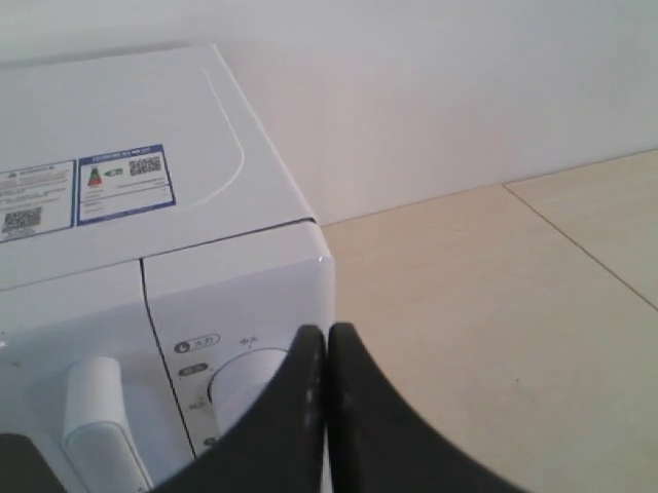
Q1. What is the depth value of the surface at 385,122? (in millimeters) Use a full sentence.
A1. From where the picture was taken, the surface at 385,122 is about 597 mm away.

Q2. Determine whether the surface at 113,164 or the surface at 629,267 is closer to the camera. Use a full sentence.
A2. From the camera's viewpoint, the closer of the surface at 113,164 and the surface at 629,267 is the surface at 113,164.

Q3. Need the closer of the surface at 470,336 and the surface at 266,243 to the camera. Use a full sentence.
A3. Between the surface at 266,243 and the surface at 470,336, the nearer to the camera turns out to be the surface at 266,243.

